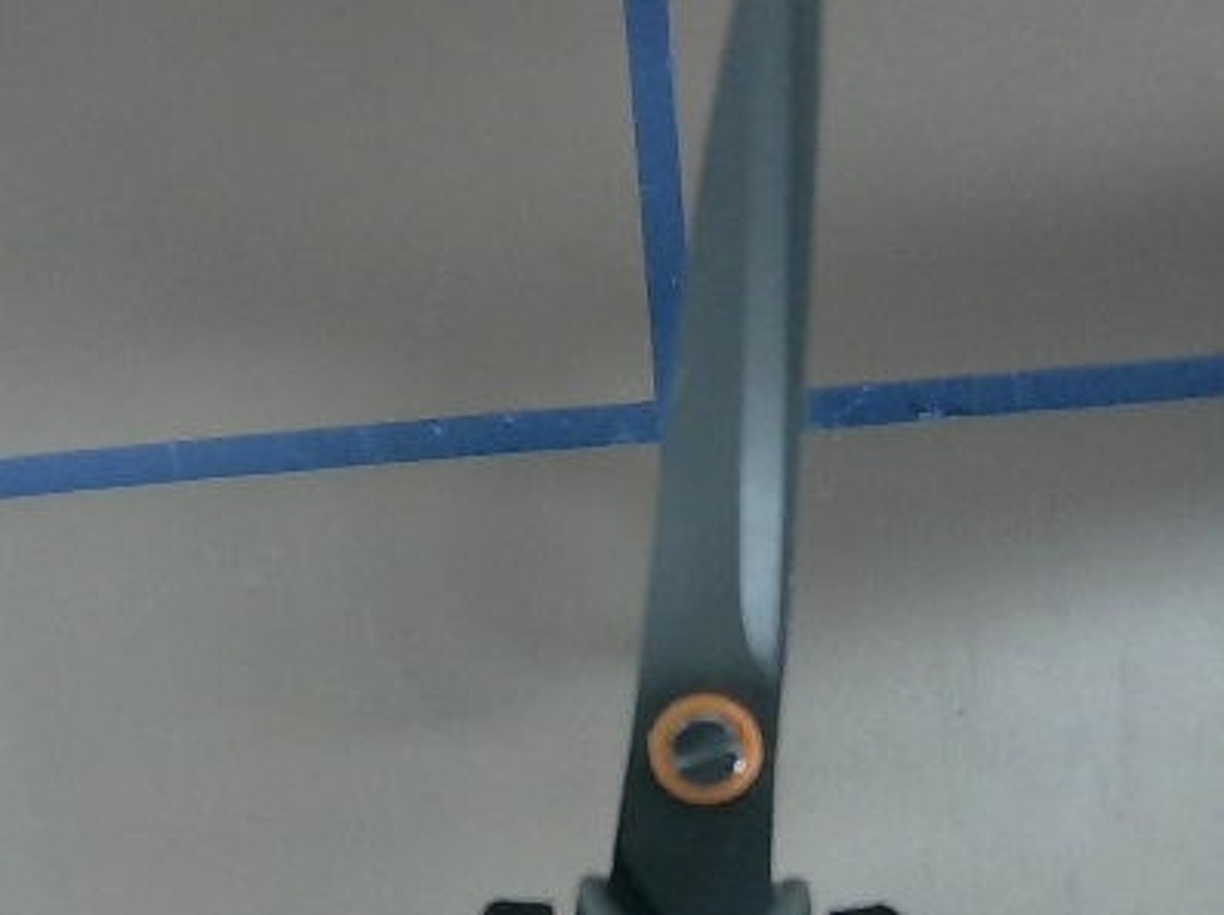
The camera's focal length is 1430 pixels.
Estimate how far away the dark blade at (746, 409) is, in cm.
14.4
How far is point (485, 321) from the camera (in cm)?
34.1
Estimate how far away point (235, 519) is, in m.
0.351
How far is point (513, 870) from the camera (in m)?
0.365
